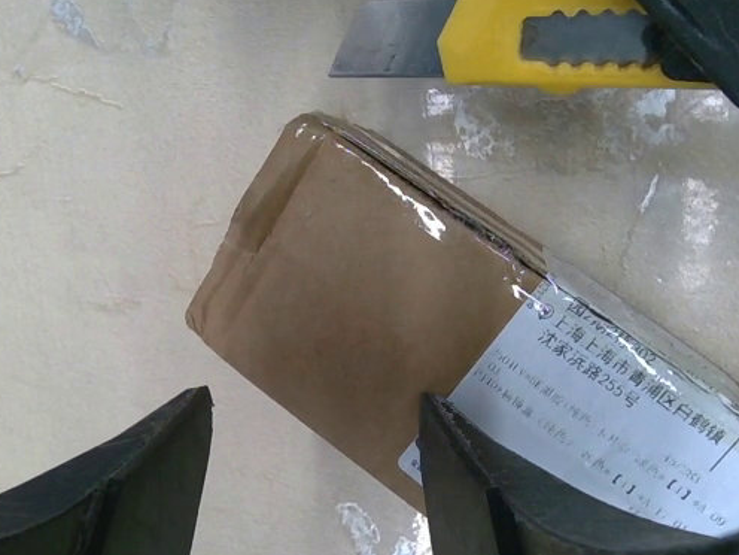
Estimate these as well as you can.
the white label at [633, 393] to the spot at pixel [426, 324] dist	5.0 cm
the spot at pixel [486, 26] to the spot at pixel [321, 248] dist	6.4 cm
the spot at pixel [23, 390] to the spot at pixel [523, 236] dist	23.7 cm
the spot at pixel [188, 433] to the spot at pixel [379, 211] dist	7.0 cm
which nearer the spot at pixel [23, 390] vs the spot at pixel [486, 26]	The spot at pixel [486, 26]
